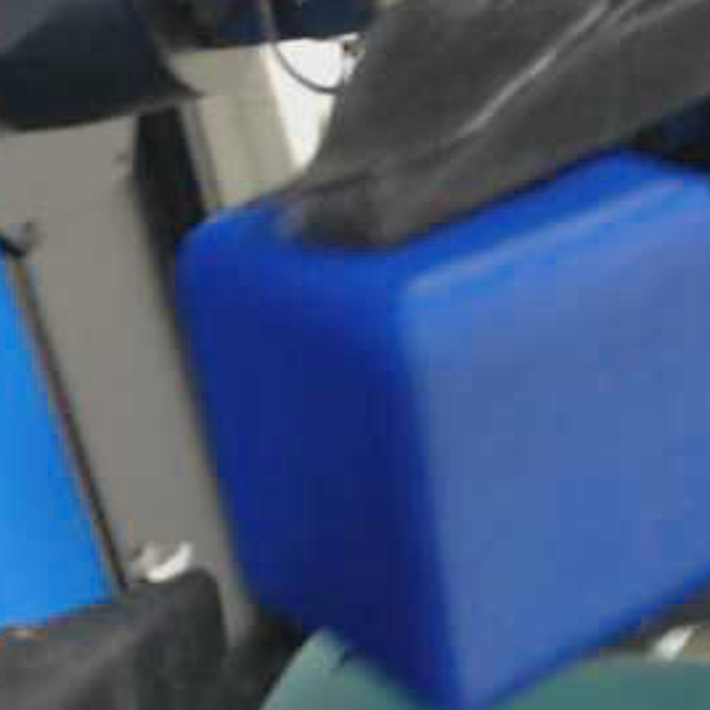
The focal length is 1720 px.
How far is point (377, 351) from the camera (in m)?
0.121
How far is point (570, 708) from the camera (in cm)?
77.8
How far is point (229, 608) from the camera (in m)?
0.754
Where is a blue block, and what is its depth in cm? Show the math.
Pixel: (483, 425)
Endpoints: (457, 227), (521, 684)
Span in pixels = sqrt((521 - 457)^2 + (684 - 227)^2) = 461 px
Physical span ≈ 3.5 cm
Distance = focal length * physical span / span in pixels = 1720 * 3.5 / 461 = 13.1 cm
